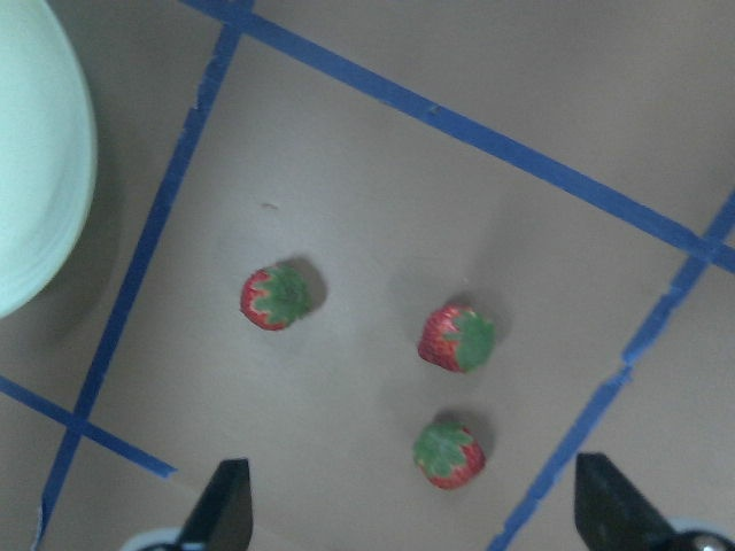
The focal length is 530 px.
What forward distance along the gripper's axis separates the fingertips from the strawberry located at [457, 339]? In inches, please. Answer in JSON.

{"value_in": 3.0}

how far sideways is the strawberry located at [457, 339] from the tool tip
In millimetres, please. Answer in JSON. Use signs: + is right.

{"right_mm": 25}

